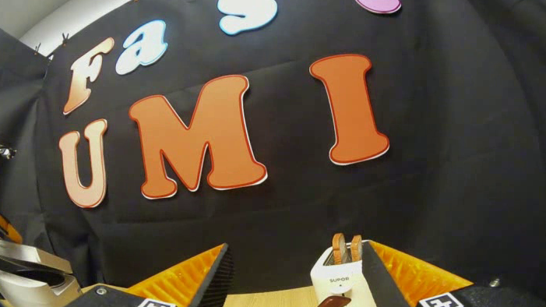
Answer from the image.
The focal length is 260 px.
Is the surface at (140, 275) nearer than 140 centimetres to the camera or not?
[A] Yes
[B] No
[A]
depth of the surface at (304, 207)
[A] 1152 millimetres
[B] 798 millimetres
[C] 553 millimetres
[C]
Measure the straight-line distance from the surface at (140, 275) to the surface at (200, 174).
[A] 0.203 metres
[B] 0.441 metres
[B]
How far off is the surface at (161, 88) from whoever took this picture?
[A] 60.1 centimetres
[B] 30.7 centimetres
[A]
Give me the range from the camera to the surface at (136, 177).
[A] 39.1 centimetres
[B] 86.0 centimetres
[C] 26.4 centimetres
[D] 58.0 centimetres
[D]
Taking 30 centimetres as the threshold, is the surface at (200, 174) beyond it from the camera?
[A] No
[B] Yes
[B]
